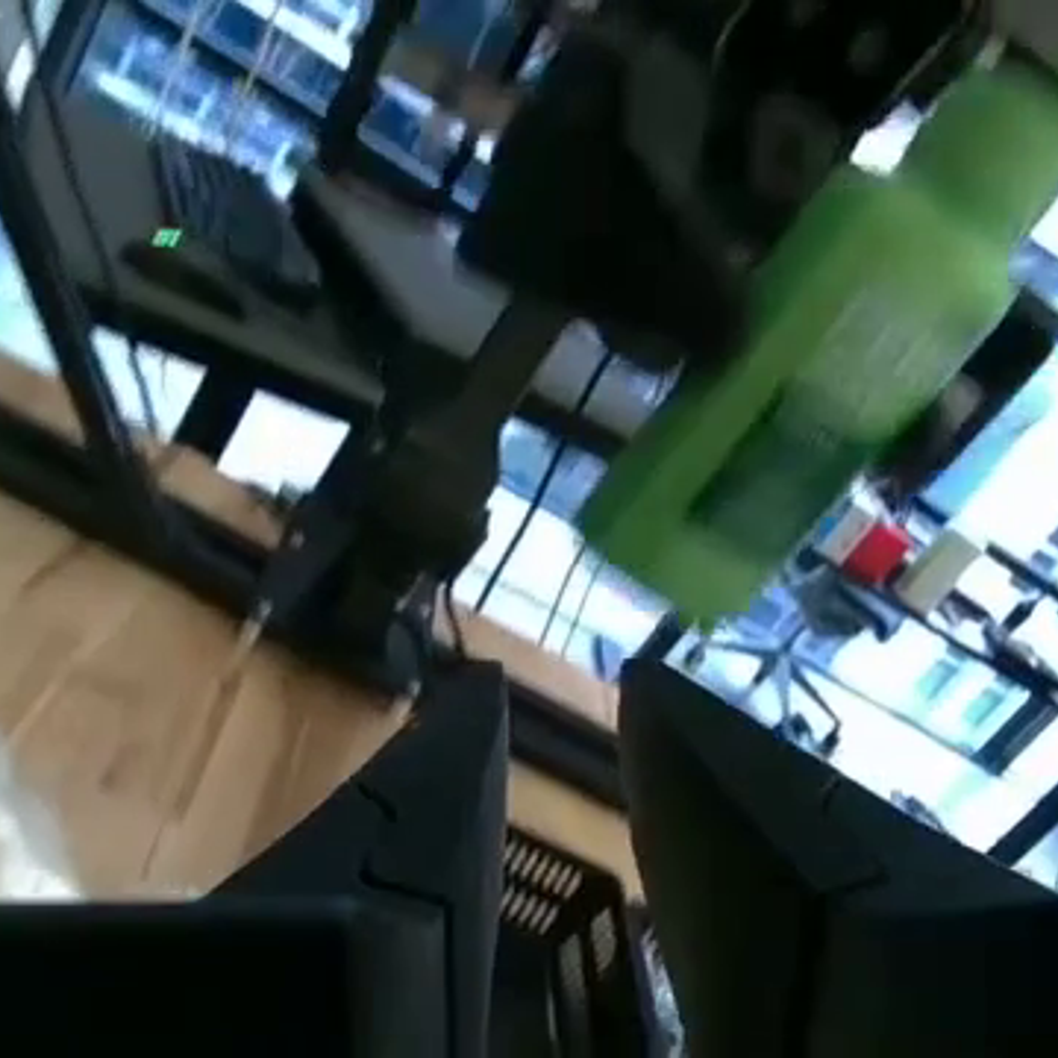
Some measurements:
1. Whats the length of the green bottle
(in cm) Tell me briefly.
Around 9.9 cm, longest side.
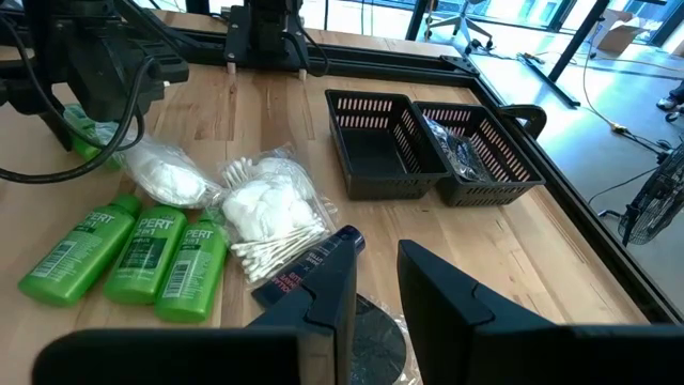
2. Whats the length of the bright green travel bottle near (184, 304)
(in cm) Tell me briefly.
Around 7.9 cm, longest side.
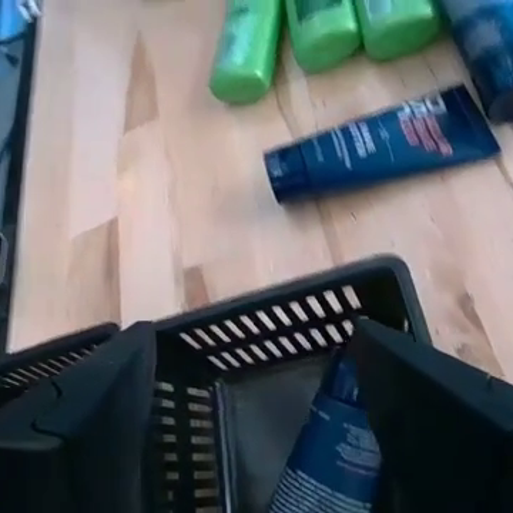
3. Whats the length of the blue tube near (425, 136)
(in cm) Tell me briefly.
Around 10.1 cm, longest side.
